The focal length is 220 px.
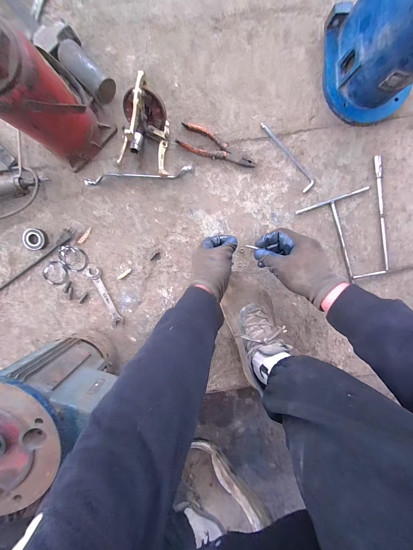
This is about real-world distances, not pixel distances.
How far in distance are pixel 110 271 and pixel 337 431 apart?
1.695 feet

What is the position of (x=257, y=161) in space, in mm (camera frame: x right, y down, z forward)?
(122, -272, 524)

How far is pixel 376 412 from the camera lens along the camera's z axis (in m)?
0.216

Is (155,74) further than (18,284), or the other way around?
(18,284)

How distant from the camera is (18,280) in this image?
54.6cm

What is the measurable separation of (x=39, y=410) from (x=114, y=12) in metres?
0.778

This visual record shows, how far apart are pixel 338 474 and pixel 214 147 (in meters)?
0.583

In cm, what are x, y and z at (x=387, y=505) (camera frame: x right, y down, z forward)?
(13.1, 16.7, 15.9)

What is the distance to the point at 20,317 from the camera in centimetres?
54.7

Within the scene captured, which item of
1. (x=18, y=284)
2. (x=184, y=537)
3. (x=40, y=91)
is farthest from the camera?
(x=18, y=284)

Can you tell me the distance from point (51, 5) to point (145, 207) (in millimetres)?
463

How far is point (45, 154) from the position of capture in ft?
1.687

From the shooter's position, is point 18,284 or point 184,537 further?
point 18,284

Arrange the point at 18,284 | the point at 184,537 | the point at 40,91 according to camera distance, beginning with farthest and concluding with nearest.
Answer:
the point at 18,284, the point at 184,537, the point at 40,91

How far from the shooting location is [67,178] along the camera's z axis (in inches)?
20.39

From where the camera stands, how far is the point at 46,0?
0.471 metres

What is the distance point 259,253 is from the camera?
407 mm

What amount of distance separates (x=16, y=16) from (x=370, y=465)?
93.0 centimetres

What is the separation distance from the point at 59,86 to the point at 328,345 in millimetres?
791

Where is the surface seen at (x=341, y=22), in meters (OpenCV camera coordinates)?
(0.282, -0.528, 0.457)

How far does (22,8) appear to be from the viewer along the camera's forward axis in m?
0.464

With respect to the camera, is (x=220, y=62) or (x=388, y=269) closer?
(x=220, y=62)

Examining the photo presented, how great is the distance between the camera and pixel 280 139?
20.38 inches
